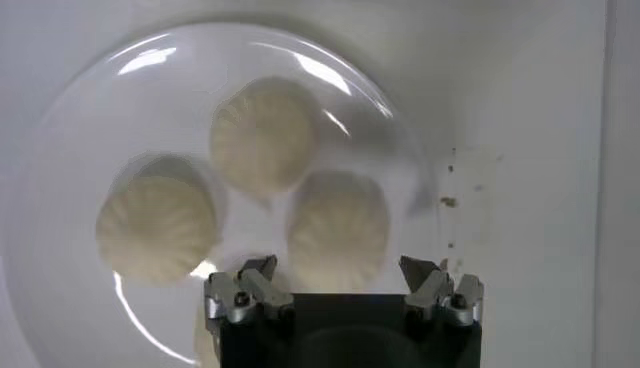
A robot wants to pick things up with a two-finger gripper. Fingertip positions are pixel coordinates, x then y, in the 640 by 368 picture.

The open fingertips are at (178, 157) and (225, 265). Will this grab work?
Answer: No

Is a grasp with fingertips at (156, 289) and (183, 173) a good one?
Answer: Yes

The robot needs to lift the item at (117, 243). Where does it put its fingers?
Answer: [[136, 172], [184, 282]]

